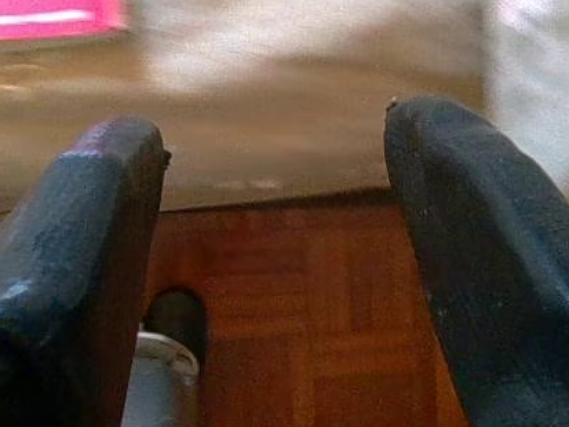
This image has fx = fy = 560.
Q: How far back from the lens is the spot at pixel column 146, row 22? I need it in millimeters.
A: 221 mm
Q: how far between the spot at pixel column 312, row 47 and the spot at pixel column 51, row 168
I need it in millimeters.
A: 179 mm
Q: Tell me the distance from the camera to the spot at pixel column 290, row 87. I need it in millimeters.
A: 237 mm
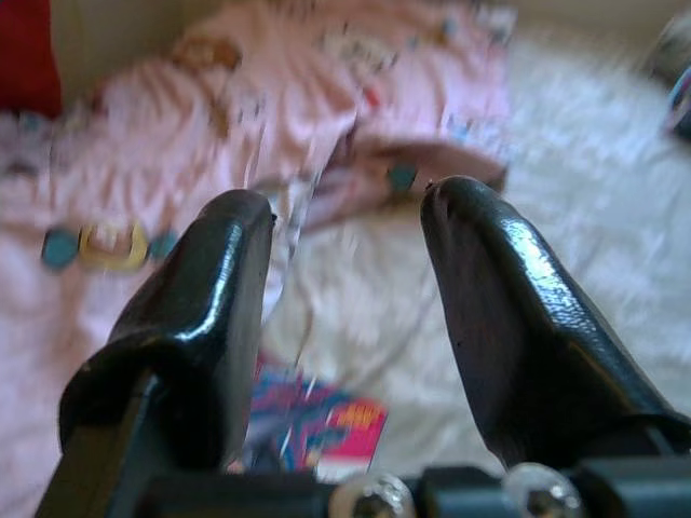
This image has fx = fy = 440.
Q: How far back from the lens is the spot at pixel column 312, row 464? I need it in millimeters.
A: 357 mm
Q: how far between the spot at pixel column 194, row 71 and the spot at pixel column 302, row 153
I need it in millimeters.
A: 369 mm
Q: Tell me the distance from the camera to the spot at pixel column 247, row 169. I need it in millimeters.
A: 521 mm
